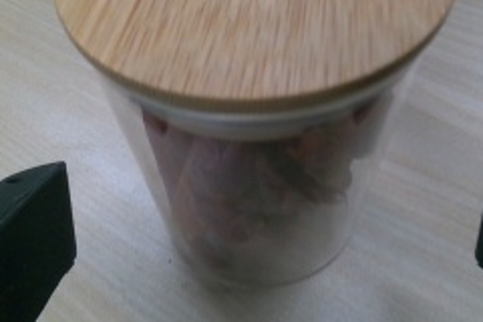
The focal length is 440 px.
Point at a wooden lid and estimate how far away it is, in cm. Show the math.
Pixel: (240, 9)
Edges: (59, 10), (447, 10)
Size in the image = 447 - 59 = 388 px
Actual size ≈ 6.1 cm
Distance from the camera = focal length · actual size / size in the image = 440 · 6.1 / 388 = 6.9 cm
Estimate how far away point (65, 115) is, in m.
0.171
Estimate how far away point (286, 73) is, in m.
0.060
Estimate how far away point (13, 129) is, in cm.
16.8
